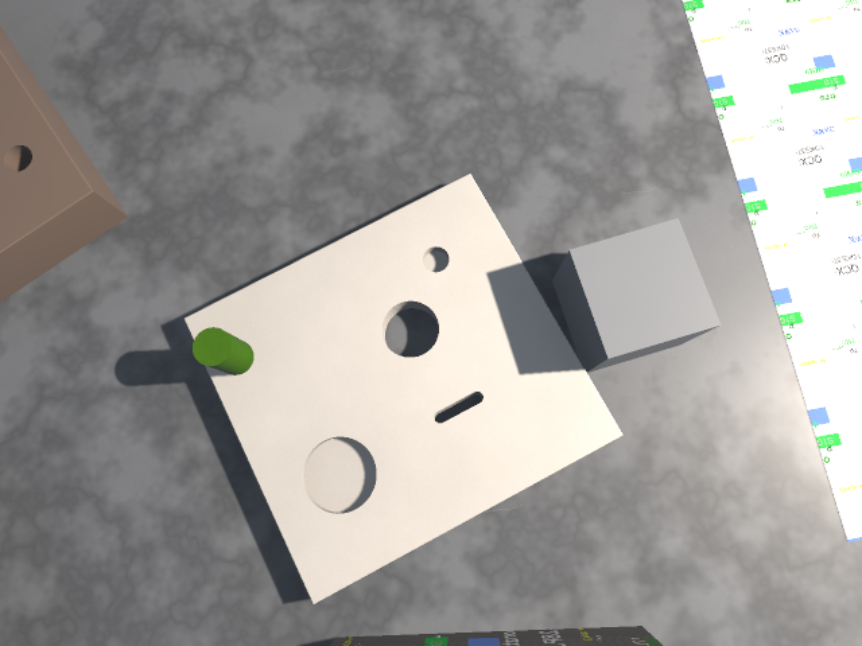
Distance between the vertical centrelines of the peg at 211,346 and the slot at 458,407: 3.8 in
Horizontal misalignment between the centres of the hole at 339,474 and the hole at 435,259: 3.9 in
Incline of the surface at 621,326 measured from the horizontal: 0°
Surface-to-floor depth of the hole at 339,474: 0.2 in
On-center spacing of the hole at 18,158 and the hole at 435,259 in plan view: 7.3 in
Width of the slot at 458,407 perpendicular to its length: 0.2 in
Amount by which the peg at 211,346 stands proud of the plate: 1.1 in
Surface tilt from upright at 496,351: 90°
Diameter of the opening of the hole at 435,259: 0.5 in
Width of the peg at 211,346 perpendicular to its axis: 0.6 in
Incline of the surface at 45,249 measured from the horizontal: 90°
